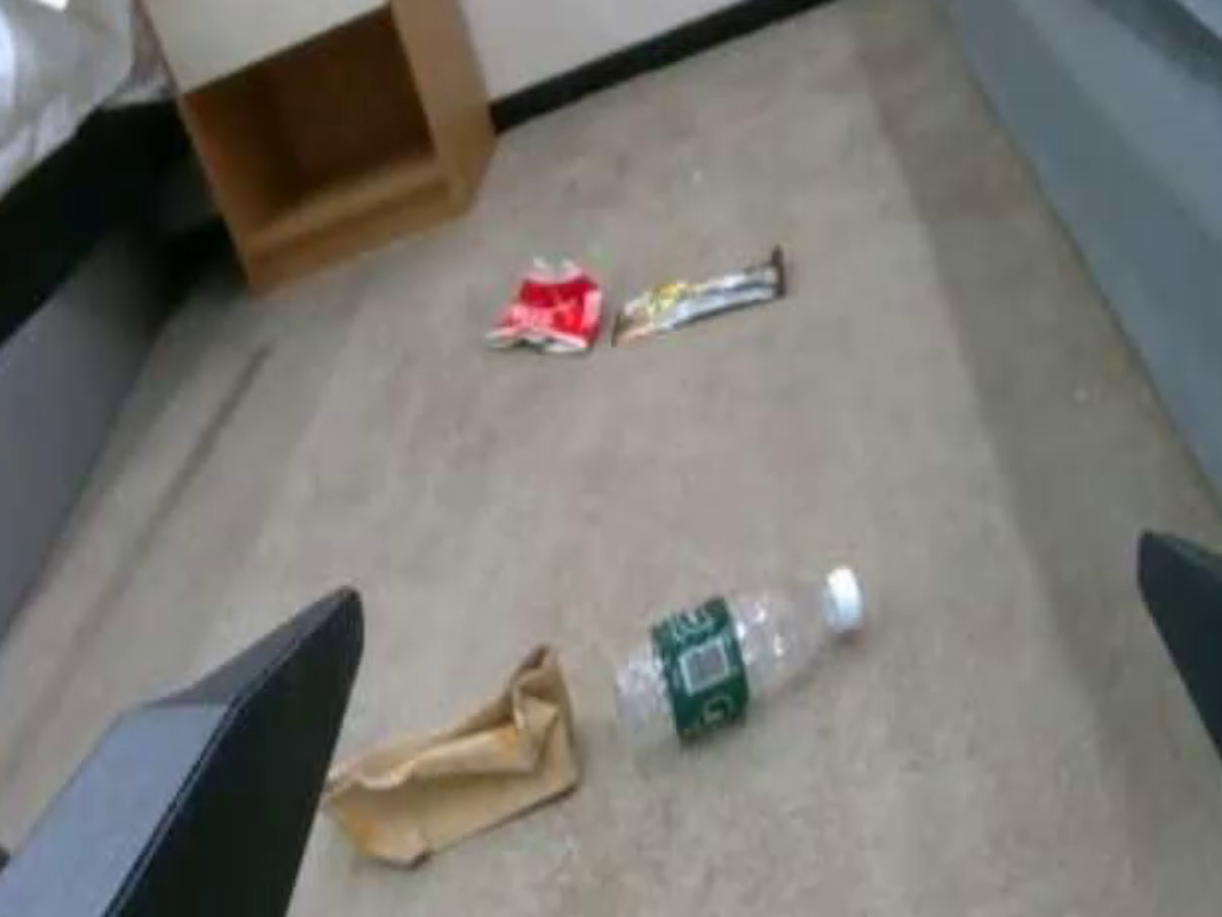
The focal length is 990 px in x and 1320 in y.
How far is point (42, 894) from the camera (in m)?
0.075
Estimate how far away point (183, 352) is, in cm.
161.6
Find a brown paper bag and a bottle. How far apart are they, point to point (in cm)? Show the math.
Brown paper bag: at (409, 800), depth ≈ 68.7 cm
Bottle: at (719, 655), depth ≈ 65.9 cm
Difference in the image plane ≈ 23.0 cm
Depth difference = 68.7 − 65.9 = 2.8 cm
Distance = √(difference in the image plane² + depth difference²) = √(23.0² + 2.8²) = 23.2 cm
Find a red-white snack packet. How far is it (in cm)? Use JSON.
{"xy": [554, 314], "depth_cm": 122.0}
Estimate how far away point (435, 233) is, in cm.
162.0
